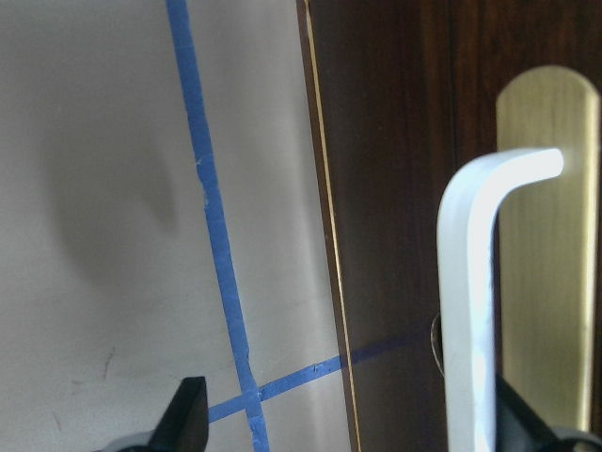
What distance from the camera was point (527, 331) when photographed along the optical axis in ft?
0.44

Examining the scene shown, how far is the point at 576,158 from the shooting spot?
0.11m

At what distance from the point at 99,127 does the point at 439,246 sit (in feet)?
0.56

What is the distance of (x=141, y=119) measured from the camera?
8.54 inches

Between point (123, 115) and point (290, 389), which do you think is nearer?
point (123, 115)

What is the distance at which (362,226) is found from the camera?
0.23 m

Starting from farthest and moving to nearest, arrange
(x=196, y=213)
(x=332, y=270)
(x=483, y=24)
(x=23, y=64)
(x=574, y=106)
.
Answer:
(x=332, y=270)
(x=196, y=213)
(x=23, y=64)
(x=483, y=24)
(x=574, y=106)

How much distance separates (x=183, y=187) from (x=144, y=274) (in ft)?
0.16

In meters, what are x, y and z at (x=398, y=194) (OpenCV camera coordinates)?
(0.042, -0.015, 0.191)

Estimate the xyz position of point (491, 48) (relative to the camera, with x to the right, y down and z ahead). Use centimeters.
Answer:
(5.6, -5.3, 13.0)

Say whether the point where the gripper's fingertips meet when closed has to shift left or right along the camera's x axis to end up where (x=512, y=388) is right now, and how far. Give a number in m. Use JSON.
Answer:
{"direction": "right", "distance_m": 0.050}

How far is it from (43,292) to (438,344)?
186 millimetres

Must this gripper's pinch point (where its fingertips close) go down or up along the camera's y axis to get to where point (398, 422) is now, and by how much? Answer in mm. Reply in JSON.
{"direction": "down", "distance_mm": 49}

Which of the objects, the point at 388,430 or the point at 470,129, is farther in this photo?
the point at 388,430

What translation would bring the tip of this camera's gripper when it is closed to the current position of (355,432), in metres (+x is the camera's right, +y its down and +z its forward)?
(0.022, 0.081, 0.135)

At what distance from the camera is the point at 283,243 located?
0.853 feet

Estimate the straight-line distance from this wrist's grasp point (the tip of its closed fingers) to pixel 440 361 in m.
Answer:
0.06

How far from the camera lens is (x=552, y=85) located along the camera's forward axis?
0.11 m

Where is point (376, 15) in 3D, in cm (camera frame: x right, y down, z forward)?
(3.0, -8.6, 17.8)

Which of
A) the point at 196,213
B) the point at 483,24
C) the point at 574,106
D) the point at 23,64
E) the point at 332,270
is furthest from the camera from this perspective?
the point at 332,270

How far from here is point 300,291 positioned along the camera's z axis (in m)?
0.27

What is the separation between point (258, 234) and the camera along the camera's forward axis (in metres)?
0.25

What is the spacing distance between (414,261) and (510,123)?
0.08m

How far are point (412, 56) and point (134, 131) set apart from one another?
136mm

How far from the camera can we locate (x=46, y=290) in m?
0.21

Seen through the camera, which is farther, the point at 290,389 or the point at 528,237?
the point at 290,389

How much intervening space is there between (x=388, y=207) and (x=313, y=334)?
0.12 m
